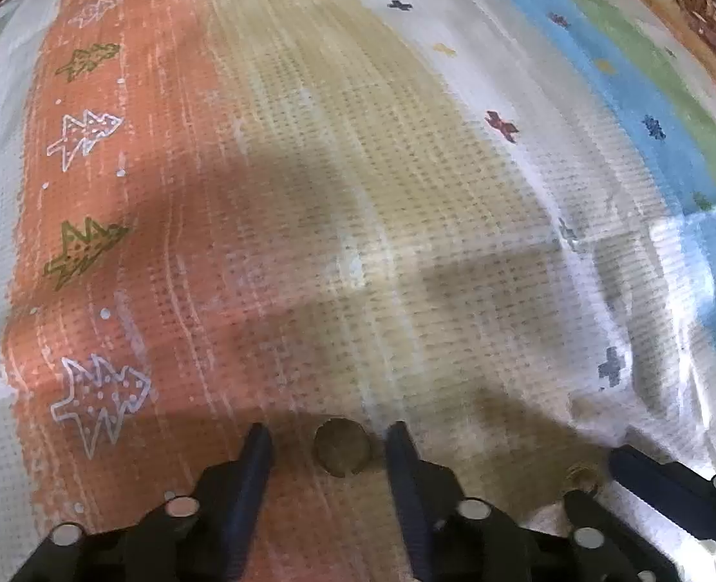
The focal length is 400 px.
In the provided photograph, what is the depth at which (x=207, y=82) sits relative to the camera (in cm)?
16.1

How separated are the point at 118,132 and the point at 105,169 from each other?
22 millimetres

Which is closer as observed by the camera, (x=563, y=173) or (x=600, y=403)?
(x=600, y=403)

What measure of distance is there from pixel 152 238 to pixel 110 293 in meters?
0.025

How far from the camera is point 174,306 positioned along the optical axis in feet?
0.404

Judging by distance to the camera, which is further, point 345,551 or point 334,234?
point 334,234

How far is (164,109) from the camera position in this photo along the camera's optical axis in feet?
0.506

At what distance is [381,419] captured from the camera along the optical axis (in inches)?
4.70

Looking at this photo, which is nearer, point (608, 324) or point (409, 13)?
point (608, 324)

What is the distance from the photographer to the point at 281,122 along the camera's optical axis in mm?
154

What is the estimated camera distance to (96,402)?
110 mm

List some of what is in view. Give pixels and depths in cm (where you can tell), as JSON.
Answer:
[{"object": "plain dull-gold ring", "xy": [341, 447]}, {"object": "patterned mat", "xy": [295, 185], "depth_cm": 14.3}]

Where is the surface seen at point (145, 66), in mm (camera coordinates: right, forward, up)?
(-108, 164, 124)

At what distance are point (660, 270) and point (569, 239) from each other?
5.9 cm

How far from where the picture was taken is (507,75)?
0.181 metres

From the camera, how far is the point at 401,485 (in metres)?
0.094

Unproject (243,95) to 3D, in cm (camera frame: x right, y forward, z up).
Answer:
(-4.9, 15.9, 9.0)

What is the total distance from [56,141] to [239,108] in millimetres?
97
